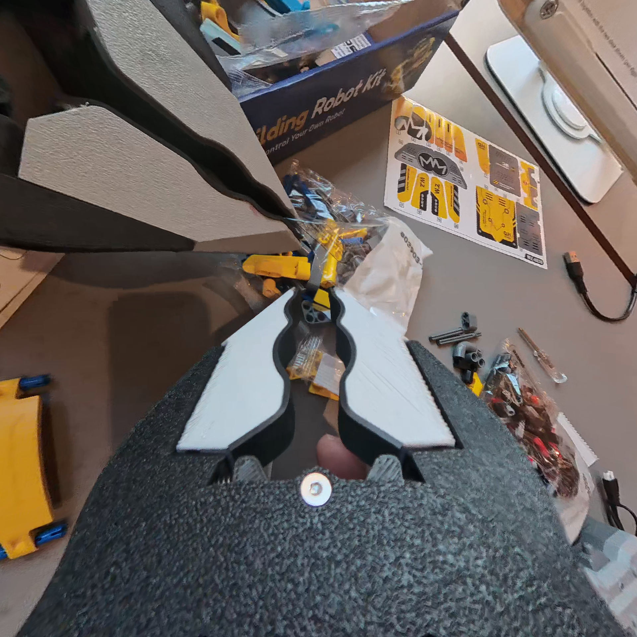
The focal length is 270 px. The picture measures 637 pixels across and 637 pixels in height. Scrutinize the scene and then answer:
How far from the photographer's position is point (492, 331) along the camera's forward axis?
0.744 feet

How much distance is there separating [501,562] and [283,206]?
0.124m

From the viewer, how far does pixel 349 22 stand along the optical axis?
4.97 inches

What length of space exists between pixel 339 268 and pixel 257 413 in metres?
0.109

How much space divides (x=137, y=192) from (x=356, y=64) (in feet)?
0.525

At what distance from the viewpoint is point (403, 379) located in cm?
8.2

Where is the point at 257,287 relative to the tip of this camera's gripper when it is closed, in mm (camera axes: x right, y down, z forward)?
(-38, -6, 16)

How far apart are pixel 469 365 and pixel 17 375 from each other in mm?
265

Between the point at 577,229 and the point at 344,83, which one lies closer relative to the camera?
the point at 344,83

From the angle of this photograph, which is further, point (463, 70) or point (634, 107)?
point (463, 70)

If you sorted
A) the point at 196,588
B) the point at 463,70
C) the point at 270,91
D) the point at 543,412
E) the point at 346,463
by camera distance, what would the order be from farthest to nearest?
the point at 463,70
the point at 543,412
the point at 346,463
the point at 270,91
the point at 196,588

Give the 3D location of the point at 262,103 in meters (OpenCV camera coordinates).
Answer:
(-0.028, -0.106, 0.132)

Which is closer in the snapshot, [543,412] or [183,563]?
[183,563]

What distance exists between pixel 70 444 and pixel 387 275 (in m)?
0.179

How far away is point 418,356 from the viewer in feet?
0.297

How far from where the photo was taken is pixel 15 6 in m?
0.063

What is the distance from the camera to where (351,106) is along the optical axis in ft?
0.645

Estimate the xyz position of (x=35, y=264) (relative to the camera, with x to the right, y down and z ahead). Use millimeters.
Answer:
(-141, -27, 133)

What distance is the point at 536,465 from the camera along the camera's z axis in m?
0.197

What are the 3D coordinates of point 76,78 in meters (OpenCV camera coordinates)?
(-0.068, -0.068, 0.076)

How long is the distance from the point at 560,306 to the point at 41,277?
0.400 meters

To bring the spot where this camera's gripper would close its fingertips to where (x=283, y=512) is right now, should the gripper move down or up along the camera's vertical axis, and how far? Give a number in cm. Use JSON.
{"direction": "down", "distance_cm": 4.9}

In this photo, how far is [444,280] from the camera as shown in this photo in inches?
8.72

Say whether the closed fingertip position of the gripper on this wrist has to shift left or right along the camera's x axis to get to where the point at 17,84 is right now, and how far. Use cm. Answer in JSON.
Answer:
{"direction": "left", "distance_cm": 7.6}

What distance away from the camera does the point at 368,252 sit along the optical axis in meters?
0.163

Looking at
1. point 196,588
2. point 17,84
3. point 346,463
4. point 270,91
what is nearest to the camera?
point 196,588

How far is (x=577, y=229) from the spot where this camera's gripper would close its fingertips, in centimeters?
34.3
